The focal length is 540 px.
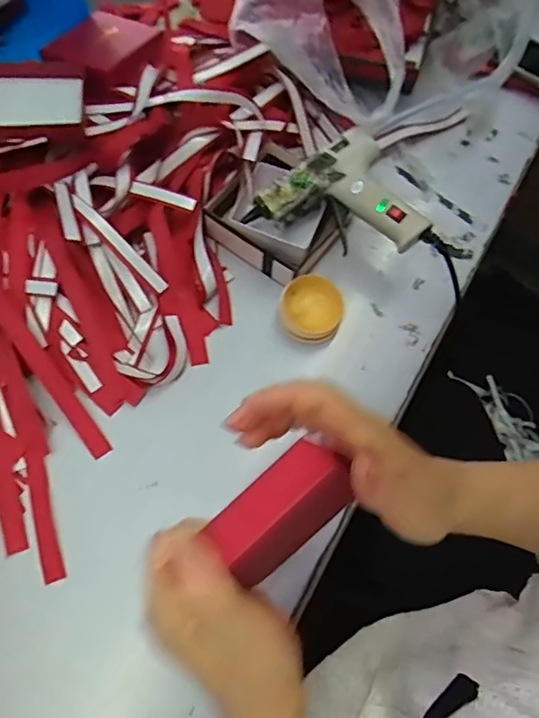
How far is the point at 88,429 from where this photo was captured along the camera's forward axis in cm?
42.1

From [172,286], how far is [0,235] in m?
0.144

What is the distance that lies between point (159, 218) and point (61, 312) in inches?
4.53

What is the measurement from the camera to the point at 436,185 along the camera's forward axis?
525 millimetres

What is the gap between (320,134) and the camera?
55.5 centimetres

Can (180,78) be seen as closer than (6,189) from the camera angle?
No

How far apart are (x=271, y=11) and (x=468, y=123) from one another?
231 millimetres

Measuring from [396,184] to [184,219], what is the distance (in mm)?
216

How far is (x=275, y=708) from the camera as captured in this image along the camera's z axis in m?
0.242

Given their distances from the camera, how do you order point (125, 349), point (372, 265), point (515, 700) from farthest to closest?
point (372, 265) > point (125, 349) > point (515, 700)

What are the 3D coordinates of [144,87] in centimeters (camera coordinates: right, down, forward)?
(-11.3, -24.7, 48.8)

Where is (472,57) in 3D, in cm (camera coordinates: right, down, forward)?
(20.4, -30.4, 54.1)

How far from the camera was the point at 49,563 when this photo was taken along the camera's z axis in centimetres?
38.4

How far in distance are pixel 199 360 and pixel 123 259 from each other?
0.106 m

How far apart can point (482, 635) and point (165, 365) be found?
29.4 centimetres

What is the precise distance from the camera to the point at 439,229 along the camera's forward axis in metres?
0.516

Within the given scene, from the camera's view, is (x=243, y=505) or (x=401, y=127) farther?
(x=401, y=127)

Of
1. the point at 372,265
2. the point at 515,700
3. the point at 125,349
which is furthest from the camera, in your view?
the point at 372,265

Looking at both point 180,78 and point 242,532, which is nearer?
point 242,532

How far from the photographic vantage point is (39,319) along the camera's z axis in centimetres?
42.9

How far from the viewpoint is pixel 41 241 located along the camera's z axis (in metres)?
0.440

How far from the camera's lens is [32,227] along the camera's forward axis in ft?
1.462

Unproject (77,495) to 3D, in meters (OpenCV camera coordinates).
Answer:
(-0.145, 0.103, 0.405)
